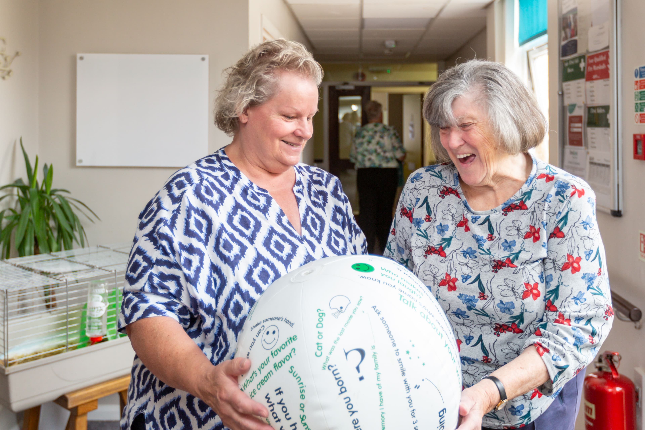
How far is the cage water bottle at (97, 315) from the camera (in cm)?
220.1
